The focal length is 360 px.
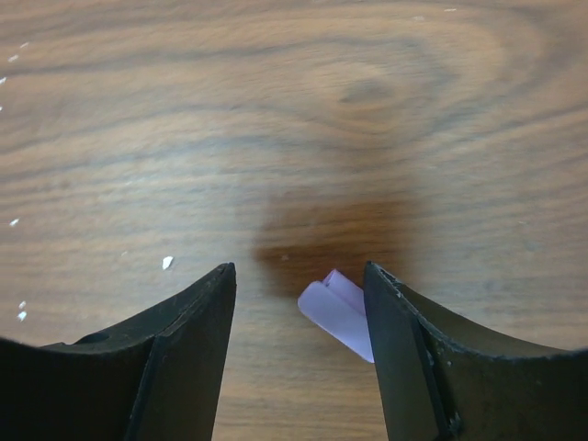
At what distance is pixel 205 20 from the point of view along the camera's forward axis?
0.15 metres

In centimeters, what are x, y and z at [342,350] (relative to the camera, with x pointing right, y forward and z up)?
(1.9, 16.6, -5.7)

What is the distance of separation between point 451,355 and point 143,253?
0.15 metres

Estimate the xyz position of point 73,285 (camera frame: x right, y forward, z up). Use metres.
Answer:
(-0.116, 0.182, -0.030)

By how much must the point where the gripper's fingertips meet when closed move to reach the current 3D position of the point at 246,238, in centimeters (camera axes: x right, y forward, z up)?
(-2.3, 1.3, 1.2)

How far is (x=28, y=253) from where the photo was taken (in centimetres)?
18.3

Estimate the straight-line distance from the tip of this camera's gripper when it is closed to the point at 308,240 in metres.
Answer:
0.01

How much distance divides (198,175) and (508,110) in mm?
128

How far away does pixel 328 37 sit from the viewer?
0.460ft

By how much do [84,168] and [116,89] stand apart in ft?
0.13

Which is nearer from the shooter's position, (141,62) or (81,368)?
(81,368)

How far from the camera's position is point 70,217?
0.574ft

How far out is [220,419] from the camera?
185mm

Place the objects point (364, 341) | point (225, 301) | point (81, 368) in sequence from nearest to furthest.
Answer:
point (81, 368), point (225, 301), point (364, 341)

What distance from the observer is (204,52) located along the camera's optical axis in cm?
14.9

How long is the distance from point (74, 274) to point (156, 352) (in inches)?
5.57

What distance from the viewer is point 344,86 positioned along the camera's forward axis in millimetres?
143

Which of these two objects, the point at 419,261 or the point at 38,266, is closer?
the point at 419,261

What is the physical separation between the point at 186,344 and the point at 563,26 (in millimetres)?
162

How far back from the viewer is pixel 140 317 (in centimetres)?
8.8

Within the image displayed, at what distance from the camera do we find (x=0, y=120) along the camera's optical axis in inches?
6.71

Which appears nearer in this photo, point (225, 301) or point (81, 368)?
point (81, 368)

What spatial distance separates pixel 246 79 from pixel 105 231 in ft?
0.32

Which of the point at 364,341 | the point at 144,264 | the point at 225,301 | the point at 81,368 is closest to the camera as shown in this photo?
the point at 81,368

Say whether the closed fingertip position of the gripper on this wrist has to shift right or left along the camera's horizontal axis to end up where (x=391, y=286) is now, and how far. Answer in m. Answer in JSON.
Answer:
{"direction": "right", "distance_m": 0.029}

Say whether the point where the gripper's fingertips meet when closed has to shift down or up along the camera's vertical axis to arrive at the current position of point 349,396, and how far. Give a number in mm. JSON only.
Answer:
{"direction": "down", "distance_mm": 63}

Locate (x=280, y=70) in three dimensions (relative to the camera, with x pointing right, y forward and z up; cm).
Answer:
(-0.8, 14.6, 6.3)
